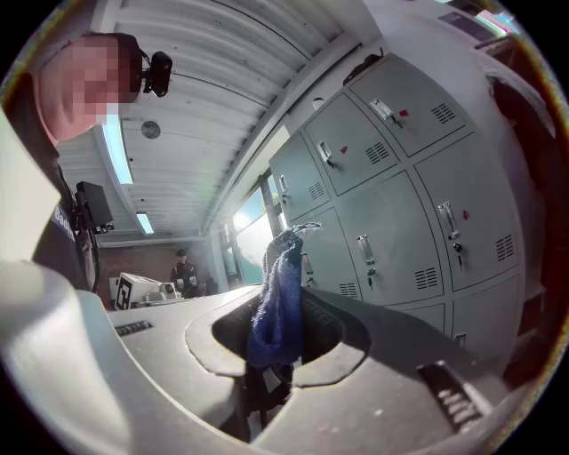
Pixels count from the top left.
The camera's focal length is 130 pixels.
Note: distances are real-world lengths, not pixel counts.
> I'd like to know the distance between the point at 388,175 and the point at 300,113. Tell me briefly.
125.1 cm
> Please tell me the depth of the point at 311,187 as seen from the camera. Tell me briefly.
Close to 60.1 cm.
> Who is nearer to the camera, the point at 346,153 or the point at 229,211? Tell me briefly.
the point at 346,153
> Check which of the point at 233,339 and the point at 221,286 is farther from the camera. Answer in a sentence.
The farther one is the point at 221,286.
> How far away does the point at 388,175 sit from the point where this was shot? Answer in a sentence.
The camera is 36.4 cm from the point at 388,175.
